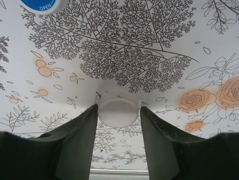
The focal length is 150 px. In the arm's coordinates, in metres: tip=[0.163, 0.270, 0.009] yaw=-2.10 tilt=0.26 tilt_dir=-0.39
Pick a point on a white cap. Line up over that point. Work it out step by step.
White cap: pixel (119, 109)
Where the gripper would land: (118, 108)
Offset right in the picture ≈ 0.001 m
Offset up in the picture ≈ 0.005 m
Picture right, in the arm's axes = (cos(yaw), sin(yaw)) = (cos(-2.10), sin(-2.10)) = (-0.505, -0.863)
Picture up, in the arm's axes = (-sin(yaw), cos(yaw)) = (0.863, -0.505)
Move = offset right × picture right + offset up × picture up = 0.001 × (-0.505, -0.863) + 0.005 × (0.863, -0.505) = (0.004, -0.003) m
Goal = tip + move = (0.163, 0.270) + (0.004, -0.003) = (0.167, 0.267) m
Distance to move = √(0.004² + (-0.003)²) = 0.005 m
Lined up already (within 0.02 m)? 0.005 < 0.02, so yes
